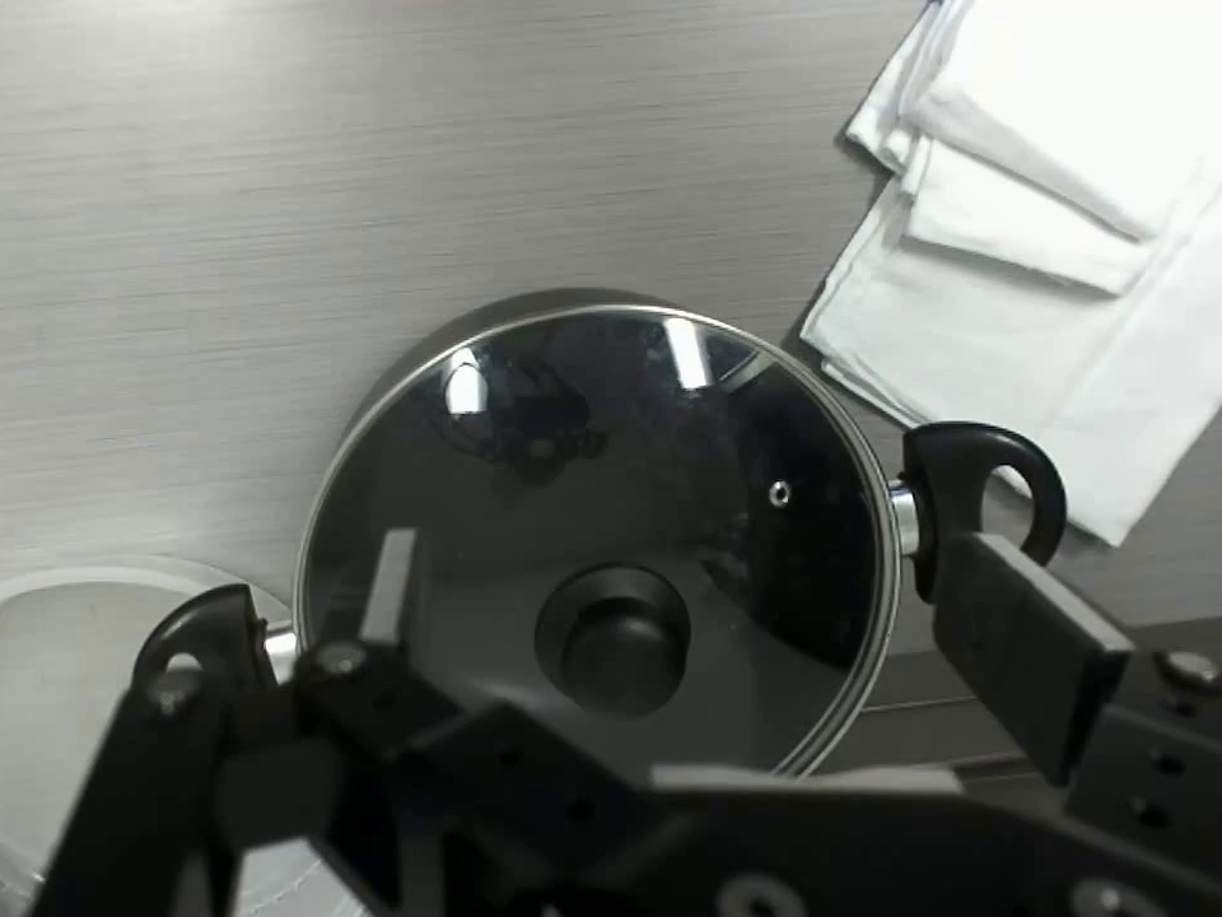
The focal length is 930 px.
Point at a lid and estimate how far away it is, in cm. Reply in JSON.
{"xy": [620, 462], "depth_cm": 35.5}
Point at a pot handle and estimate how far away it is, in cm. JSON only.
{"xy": [954, 450], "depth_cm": 37.5}
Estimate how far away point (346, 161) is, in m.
0.42
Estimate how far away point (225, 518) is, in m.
0.47
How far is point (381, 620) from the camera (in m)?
0.13
